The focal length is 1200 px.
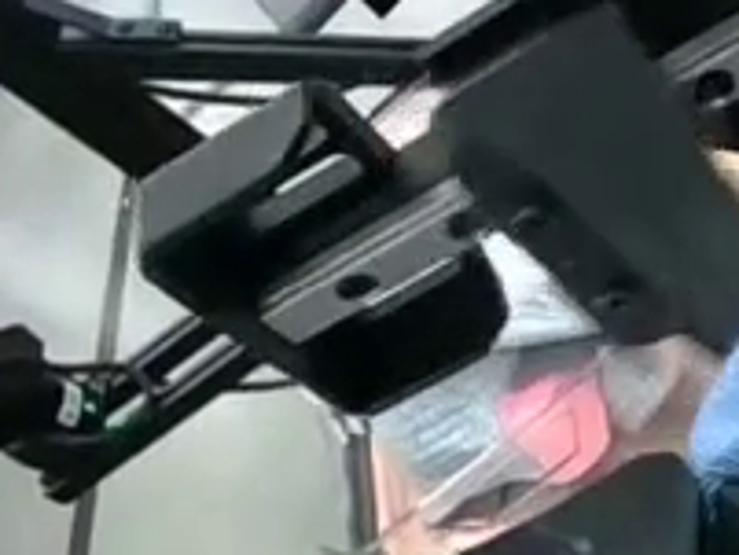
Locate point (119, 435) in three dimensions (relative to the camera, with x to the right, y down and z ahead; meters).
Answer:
(-0.171, 0.112, 0.883)

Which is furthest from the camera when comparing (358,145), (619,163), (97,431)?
(97,431)

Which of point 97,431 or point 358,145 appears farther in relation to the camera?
point 97,431

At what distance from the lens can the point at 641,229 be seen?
6.10 inches

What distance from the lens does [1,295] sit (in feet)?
12.063

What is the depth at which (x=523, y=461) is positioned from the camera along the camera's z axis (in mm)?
538

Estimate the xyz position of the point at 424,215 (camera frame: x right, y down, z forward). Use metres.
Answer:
(0.009, -0.009, 0.176)

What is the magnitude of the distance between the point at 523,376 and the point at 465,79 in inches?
15.60

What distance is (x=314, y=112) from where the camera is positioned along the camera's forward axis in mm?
171

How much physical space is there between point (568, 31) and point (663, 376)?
0.407 metres

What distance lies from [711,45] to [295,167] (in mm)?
60

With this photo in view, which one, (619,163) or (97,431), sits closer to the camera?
(619,163)

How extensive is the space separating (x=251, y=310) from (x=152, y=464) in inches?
97.91

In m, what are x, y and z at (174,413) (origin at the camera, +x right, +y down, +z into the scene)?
(-0.131, 0.095, 0.866)

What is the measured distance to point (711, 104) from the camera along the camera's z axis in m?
0.165

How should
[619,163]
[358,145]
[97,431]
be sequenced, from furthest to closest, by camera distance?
[97,431], [358,145], [619,163]

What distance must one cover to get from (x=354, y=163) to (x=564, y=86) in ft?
0.129

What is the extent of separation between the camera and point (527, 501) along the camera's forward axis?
0.540 meters

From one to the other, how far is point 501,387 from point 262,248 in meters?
0.370

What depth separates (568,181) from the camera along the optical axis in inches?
6.07

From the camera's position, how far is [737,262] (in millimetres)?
154

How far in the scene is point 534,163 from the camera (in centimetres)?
15.4
